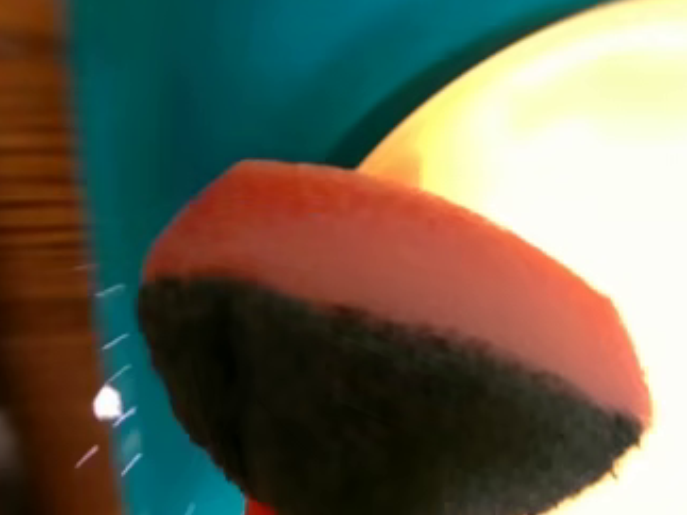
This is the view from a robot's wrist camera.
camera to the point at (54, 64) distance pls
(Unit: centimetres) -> Estimated at 13.9 centimetres.
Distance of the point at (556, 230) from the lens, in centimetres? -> 16.7 centimetres.
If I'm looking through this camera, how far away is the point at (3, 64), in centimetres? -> Close to 13.8 centimetres.
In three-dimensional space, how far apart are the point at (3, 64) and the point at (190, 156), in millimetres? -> That's roughly 40 millimetres.
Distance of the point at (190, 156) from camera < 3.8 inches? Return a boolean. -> false
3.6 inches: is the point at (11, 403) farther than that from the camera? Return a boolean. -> true
